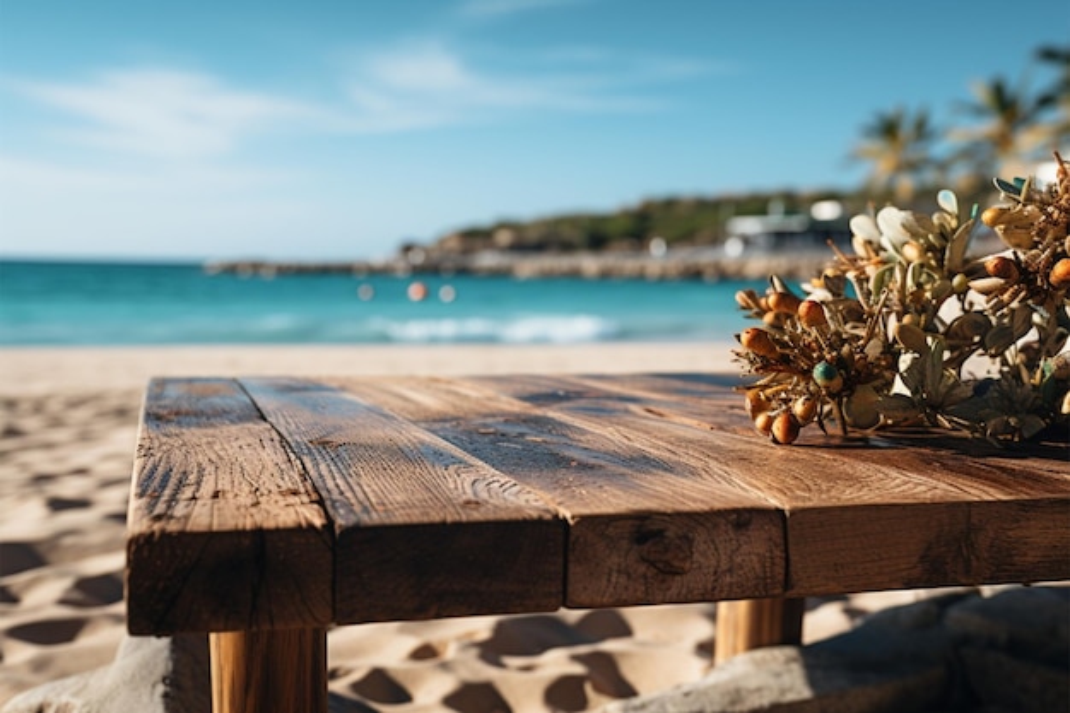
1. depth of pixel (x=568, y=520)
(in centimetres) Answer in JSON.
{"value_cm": 96}
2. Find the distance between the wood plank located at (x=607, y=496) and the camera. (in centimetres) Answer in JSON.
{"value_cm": 100}
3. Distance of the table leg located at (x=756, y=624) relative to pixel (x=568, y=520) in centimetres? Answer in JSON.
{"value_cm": 60}
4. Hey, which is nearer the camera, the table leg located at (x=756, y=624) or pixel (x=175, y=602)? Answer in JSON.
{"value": "pixel (x=175, y=602)"}
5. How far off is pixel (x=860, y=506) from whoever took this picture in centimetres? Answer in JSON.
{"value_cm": 99}
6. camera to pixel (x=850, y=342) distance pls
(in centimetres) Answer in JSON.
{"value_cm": 117}
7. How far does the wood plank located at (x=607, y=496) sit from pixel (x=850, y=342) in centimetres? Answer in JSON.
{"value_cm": 27}
